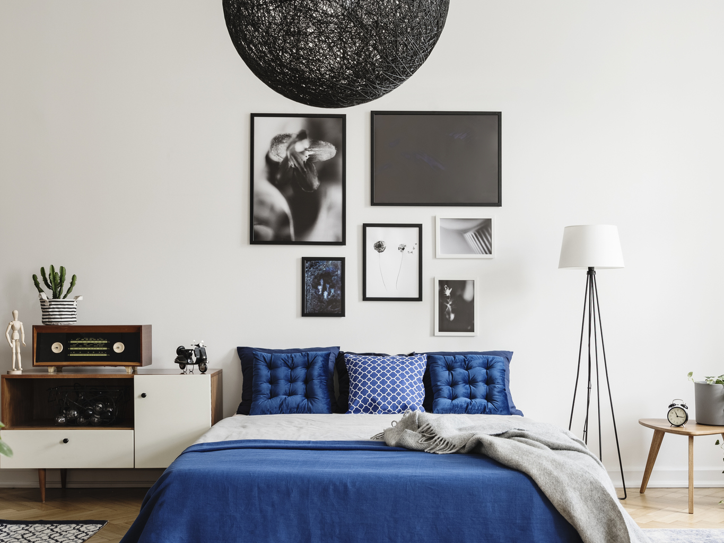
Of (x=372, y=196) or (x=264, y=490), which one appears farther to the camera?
(x=372, y=196)

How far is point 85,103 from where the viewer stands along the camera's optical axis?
14.7 feet

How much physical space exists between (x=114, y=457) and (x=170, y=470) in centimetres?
148

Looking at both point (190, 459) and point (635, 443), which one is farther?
point (635, 443)

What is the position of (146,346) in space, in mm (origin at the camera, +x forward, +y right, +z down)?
(4141, -1310, 460)

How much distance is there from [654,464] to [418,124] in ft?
8.67

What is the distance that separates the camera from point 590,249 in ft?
12.9

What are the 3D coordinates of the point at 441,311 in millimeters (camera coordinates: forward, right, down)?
(4378, 511, 259)

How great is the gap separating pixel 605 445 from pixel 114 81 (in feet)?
13.0

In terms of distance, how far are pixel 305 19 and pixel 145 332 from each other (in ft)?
10.1

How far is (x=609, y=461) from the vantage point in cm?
429

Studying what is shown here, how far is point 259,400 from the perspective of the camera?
398 centimetres

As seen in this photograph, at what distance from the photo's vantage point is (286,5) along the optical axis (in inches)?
56.2

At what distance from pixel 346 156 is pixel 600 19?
189 cm

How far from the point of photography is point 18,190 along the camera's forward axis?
14.6 feet

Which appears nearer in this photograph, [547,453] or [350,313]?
[547,453]

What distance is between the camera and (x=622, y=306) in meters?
4.38

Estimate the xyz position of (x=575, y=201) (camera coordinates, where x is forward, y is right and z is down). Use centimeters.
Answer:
(444, 139, -45)

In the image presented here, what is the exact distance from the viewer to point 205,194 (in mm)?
4434

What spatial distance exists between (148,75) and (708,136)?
367 centimetres

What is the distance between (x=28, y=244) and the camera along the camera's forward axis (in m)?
4.41
